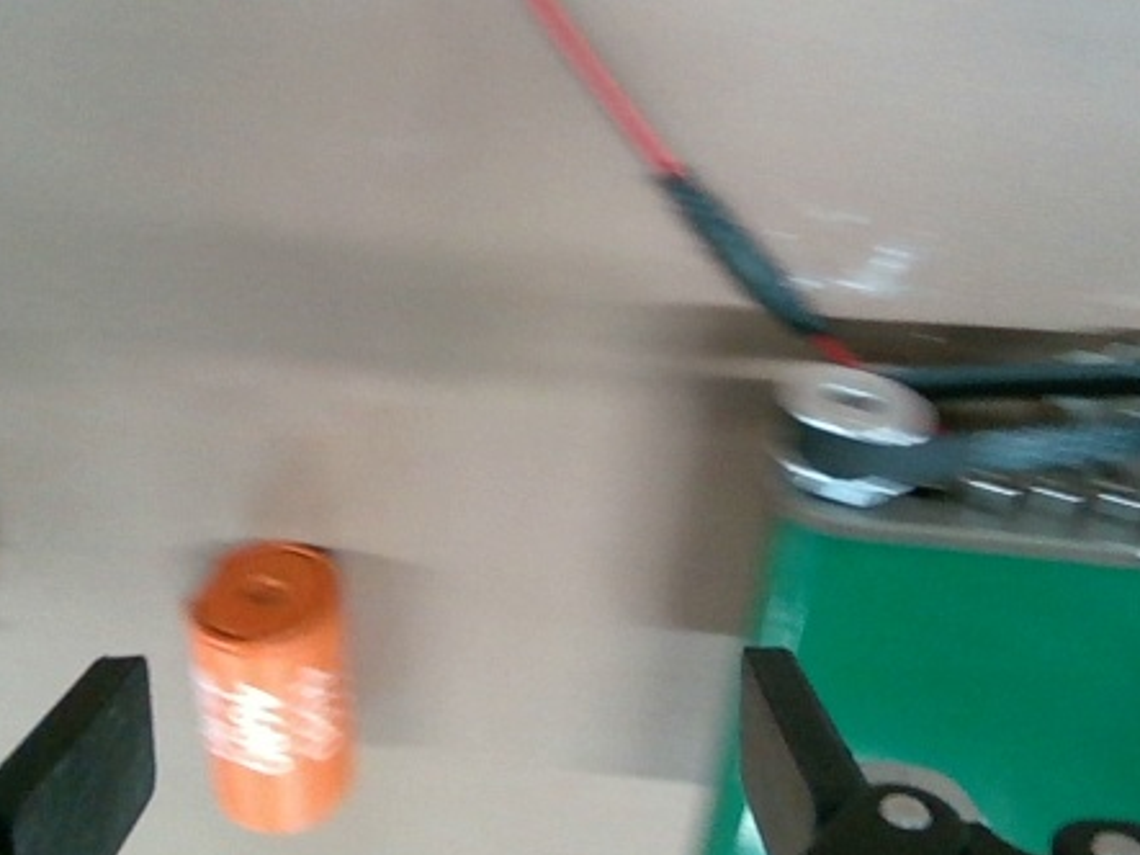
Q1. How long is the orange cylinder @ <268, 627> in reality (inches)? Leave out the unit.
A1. 3.6

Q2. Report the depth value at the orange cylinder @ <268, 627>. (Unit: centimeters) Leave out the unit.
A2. 28.5

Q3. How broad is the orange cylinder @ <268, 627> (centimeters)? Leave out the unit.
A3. 4.4

